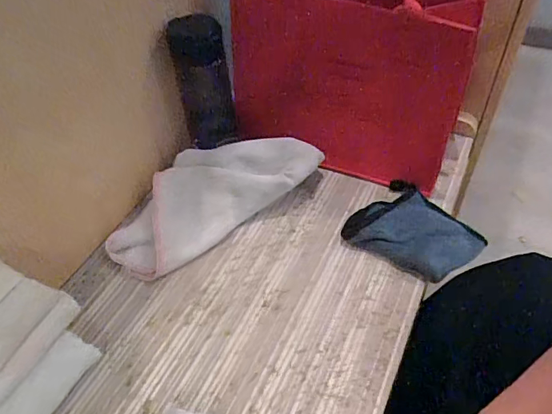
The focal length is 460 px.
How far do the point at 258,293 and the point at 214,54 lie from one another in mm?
319

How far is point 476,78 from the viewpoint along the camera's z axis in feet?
2.084

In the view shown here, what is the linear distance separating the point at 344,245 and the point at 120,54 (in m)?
0.372

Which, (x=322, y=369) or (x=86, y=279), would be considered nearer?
(x=322, y=369)

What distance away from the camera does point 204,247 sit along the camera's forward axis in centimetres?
57.1

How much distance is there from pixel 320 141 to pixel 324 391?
0.419m

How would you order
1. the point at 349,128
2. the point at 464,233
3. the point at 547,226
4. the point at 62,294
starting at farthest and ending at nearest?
1. the point at 547,226
2. the point at 349,128
3. the point at 464,233
4. the point at 62,294

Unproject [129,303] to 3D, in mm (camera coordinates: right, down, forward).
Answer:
(-171, 113, 531)

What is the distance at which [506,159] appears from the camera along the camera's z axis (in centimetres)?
140.3

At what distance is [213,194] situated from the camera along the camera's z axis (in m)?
0.581

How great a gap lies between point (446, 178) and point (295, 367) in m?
0.343

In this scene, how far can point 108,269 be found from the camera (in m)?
0.568

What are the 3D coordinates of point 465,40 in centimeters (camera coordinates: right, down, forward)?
(23.6, -20.7, 56.9)

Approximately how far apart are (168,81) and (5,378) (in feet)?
1.299

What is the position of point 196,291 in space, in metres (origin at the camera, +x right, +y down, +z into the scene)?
(-0.094, 0.100, 0.539)

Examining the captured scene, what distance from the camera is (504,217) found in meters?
1.409

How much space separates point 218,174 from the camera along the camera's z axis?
0.585 m

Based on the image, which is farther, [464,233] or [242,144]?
[242,144]

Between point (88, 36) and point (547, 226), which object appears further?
point (547, 226)

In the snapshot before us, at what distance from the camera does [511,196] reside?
4.599 ft

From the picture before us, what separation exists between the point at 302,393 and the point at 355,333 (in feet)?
0.286

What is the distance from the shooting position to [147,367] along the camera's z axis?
478 mm

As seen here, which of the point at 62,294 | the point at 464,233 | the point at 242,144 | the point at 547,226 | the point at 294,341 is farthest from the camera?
the point at 547,226
